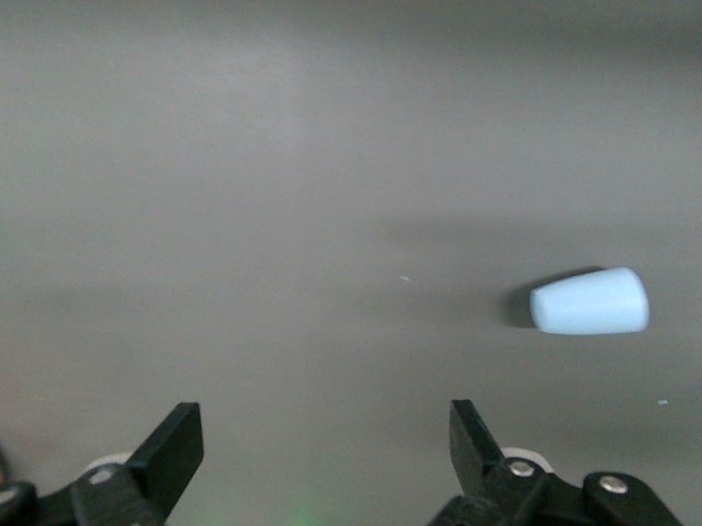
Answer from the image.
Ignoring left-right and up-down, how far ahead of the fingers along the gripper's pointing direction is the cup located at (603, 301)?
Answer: 313 mm.
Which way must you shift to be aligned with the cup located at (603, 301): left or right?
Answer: Right.
